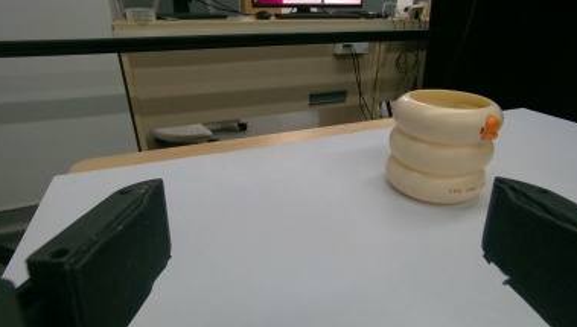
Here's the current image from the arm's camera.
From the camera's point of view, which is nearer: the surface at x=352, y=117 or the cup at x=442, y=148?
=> cup at x=442, y=148
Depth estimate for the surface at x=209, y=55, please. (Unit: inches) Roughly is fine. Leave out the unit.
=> 54
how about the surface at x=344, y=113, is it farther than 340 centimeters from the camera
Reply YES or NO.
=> NO.
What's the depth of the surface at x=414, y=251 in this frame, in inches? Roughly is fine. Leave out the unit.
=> 11
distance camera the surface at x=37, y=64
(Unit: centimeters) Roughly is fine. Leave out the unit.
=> 117
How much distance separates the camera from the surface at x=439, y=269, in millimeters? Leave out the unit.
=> 252
